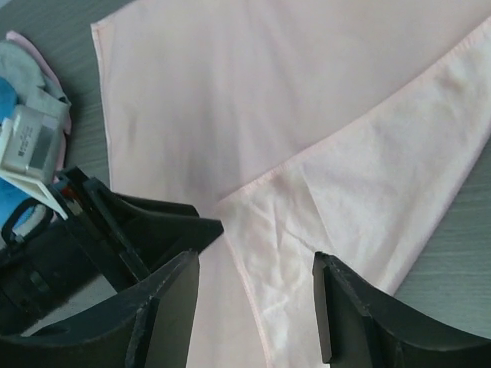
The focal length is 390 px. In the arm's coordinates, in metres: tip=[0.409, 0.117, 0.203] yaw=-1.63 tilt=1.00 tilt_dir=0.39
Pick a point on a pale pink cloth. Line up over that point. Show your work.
Pale pink cloth: at (320, 111)
Where the gripper would land: (392, 236)
Error right in the image ≈ -0.058 m
Error up in the image ≈ 0.103 m
Image right, in the arm's axes = (cos(yaw), sin(yaw)) = (cos(-1.63), sin(-1.63)) = (-0.059, -0.998)
Image up, in the arm's axes = (-sin(yaw), cos(yaw)) = (0.998, -0.059)
Move = error right · image right + error up · image up = -0.058 · (-0.059, -0.998) + 0.103 · (0.998, -0.059) = (0.106, 0.052) m
New position = tip + move = (0.409, 0.117) + (0.106, 0.052) = (0.515, 0.169) m
Distance to move = √(0.106² + 0.052²) = 0.118 m
Lined up to begin with (within 0.02 m)? 0.118 ≥ 0.02, so no
